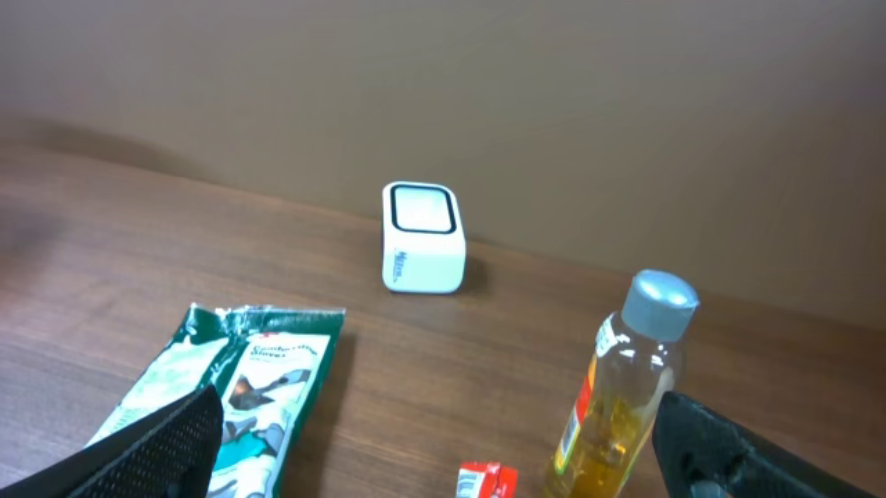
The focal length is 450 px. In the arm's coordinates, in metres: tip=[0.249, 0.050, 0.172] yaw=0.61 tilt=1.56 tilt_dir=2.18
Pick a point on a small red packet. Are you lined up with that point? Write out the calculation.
Small red packet: at (487, 479)
Where the gripper would land if lowered straight down: below the image
Offset right in the image ≈ 0.049 m
Offset up in the image ≈ 0.100 m
Image right, in the arm's axes = (cos(yaw), sin(yaw)) = (cos(0.61), sin(0.61)) = (0.820, 0.573)
Image up, in the arm's axes = (-sin(yaw), cos(yaw)) = (-0.573, 0.820)
Move = offset right × image right + offset up × image up = 0.049 × (0.820, 0.573) + 0.100 × (-0.573, 0.820) = (-0.017, 0.110) m
New position = tip + move = (0.249, 0.050) + (-0.017, 0.110) = (0.232, 0.160) m
Distance to move = √((-0.017)² + 0.110²) = 0.111 m
Lined up (within 0.02 m)? 0.111 ≥ 0.02, so no
